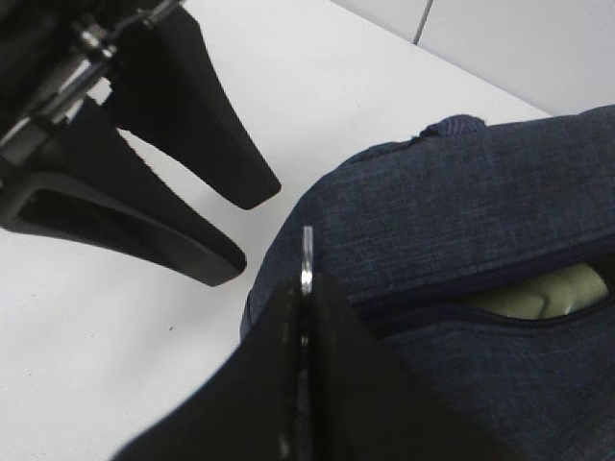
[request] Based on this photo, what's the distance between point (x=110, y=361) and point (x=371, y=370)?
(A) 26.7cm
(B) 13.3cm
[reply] (A) 26.7cm
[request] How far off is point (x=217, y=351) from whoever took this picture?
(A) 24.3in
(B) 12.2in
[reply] (B) 12.2in
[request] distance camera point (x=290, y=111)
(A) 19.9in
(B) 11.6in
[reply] (A) 19.9in
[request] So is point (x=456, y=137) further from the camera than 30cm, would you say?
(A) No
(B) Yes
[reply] (A) No
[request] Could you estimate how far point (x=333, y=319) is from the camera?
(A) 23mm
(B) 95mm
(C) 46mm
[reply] (B) 95mm
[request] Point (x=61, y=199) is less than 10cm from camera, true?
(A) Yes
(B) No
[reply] (B) No
